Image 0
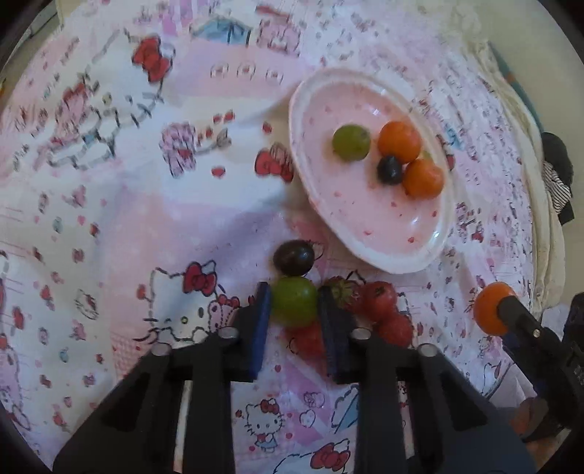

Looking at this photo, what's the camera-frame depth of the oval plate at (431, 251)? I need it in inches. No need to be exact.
7 inches

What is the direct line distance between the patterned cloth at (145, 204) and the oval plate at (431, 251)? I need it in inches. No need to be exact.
9 inches

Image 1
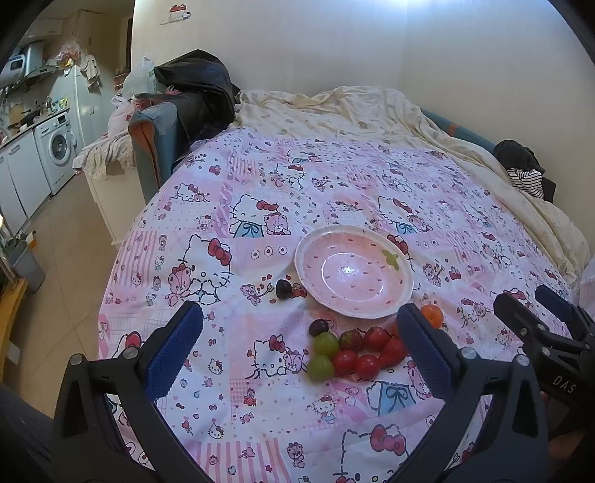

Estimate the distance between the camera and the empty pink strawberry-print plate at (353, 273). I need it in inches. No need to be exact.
15 inches

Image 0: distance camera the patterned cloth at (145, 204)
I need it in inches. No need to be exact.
4 inches

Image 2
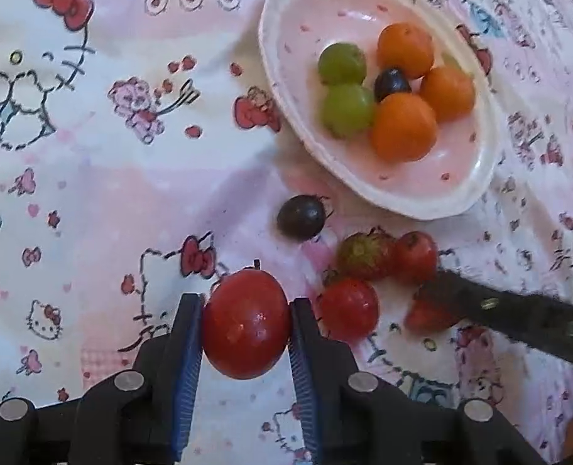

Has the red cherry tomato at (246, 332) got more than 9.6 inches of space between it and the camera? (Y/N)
N

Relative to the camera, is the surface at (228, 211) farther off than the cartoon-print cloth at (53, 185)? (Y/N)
Y

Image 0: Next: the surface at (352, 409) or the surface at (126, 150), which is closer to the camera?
the surface at (126, 150)

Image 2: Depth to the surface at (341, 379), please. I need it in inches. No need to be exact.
3 inches

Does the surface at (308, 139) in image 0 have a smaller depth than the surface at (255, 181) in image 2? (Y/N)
Y

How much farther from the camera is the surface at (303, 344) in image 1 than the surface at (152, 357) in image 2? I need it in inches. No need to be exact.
7 inches

